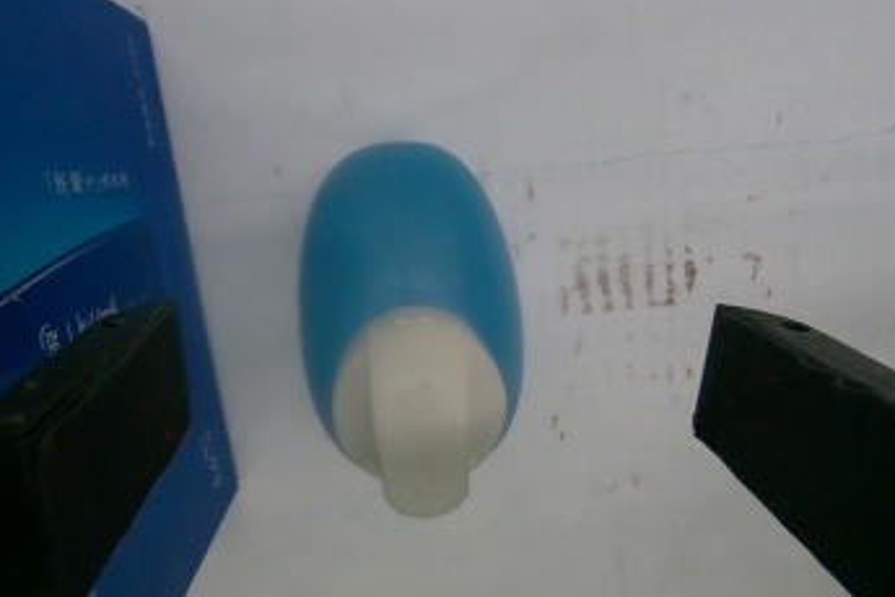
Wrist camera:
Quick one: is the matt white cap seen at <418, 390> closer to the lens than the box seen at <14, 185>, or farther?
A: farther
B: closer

B

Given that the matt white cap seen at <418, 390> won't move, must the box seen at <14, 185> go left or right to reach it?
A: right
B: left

A

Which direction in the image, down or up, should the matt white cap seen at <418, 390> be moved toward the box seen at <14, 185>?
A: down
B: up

B

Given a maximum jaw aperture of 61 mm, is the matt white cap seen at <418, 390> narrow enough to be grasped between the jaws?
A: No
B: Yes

B

